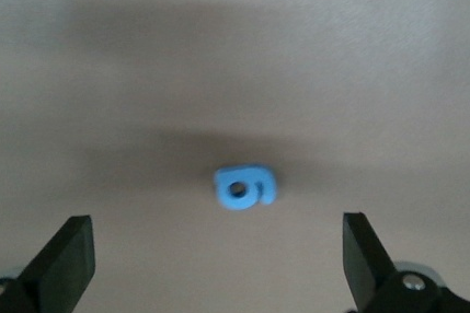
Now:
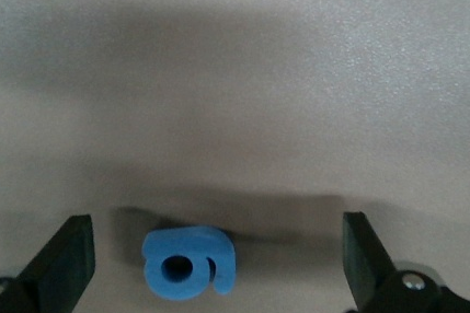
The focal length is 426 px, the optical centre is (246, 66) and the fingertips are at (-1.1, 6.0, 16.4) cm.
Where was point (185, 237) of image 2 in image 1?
[241, 170]
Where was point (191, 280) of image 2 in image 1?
[246, 197]
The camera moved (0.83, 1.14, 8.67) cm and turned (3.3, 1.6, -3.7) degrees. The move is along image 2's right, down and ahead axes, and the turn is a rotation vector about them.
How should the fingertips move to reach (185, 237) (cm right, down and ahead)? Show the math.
Same point in image 1: (241, 170)
Lens distortion: small
Corrected for the turn = (241, 170) rotated by (-3.3, -1.6, 3.7) degrees = (221, 196)
Parallax in y = 196 − 237 = -41 px
Pixels from centre = 196 − 66 = 130 px
Depth = (focal length × move down − pixels from centre × move ahead) ÷ parallax = (426 × 1.14 − 130 × 8.67) ÷ (-41) = (485.64 − 1127.1) ÷ (-41) = -641.46 ÷ (-41) = 15.6 cm
Right of the camera = (x − centre x) × depth ÷ focal length = (185 − 246) × 15.6 ÷ 426 = -2.2 cm
Down from the camera = (y − centre y) × depth ÷ focal length = (237 − 66) × 15.6 ÷ 426 = 6.3 cm
From the fingertips = (right, down, depth) − fingertips = (-2.2, 6.3, 15.6) − (-1.1, 6.0, 16.4) = (-1.1, 0.3, -0.8) cm
Would closing now pinch that exact spot? yes
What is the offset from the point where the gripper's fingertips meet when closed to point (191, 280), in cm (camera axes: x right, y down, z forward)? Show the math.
Same point in image 1: (246, 197)
Lens distortion: small
Corrected for the turn = (246, 197) rotated by (-3.3, -1.6, 3.7) degrees = (225, 224)
Parallax in y = 224 − 280 = -56 px
Pixels from centre = 224 − 66 = 158 px
Depth = (focal length × move down − pixels from centre × move ahead) ÷ parallax = (426 × 1.14 − 158 × 8.67) ÷ (-56) = (485.64 − 1369.86) ÷ (-56) = -884.22 ÷ (-56) = 15.8 cm
Right of the camera = (x − centre x) × depth ÷ focal length = (191 − 246) × 15.8 ÷ 426 = -2.0 cm
Down from the camera = (y − centre y) × depth ÷ focal length = (280 − 66) × 15.8 ÷ 426 = 7.9 cm
From the fingertips = (right, down, depth) − fingertips = (-2.0, 7.9, 15.8) − (-1.1, 6.0, 16.4) = (-0.9, 1.9, -0.6) cm
Would closing now pinch that exact spot? no
